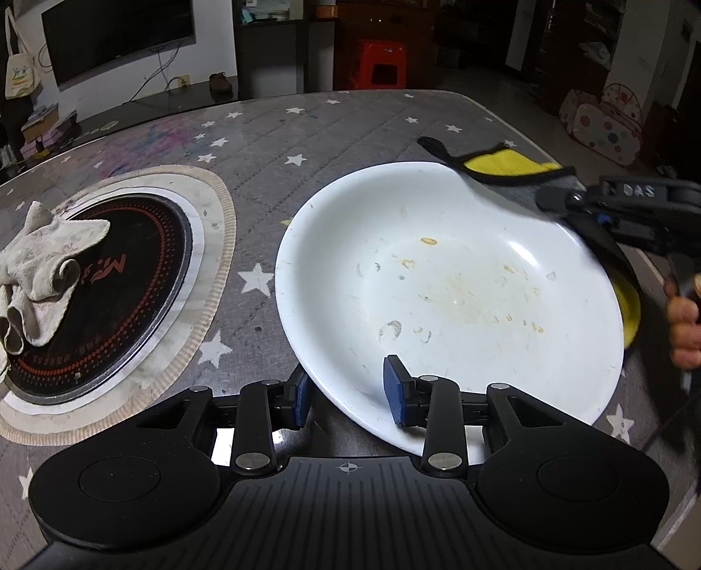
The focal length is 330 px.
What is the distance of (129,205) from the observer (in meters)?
0.276

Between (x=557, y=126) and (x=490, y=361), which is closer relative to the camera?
(x=490, y=361)

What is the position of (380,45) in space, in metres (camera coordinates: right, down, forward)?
(0.191, -1.453, 1.567)

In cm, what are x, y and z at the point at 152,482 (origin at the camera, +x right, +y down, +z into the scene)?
(-3.7, 3.7, 4.6)

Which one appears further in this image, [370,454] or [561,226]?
[561,226]

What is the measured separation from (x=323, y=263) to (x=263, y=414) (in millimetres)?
129

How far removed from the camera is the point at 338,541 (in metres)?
0.039

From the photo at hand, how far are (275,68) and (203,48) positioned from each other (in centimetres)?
51.4

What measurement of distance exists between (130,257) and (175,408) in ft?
0.700

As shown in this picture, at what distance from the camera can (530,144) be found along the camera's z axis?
1.341ft

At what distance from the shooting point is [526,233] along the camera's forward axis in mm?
229

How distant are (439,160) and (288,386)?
1.011 ft

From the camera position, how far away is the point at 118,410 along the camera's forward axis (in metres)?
0.152

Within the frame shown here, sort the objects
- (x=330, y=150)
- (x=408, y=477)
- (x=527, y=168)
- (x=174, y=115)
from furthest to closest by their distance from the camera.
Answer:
1. (x=174, y=115)
2. (x=330, y=150)
3. (x=527, y=168)
4. (x=408, y=477)

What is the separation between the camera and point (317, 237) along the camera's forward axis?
8.03 inches

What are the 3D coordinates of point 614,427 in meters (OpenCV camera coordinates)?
(0.180, 0.095, 0.152)

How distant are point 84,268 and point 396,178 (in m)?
0.282

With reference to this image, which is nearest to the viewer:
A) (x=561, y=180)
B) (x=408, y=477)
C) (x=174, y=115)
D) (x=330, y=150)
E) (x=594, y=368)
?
(x=408, y=477)

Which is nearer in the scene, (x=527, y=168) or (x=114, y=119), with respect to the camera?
(x=527, y=168)

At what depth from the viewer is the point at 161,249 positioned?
238 millimetres

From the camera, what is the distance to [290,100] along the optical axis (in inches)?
17.30

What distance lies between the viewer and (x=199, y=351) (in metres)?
0.181

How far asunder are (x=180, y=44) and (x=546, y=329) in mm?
2303
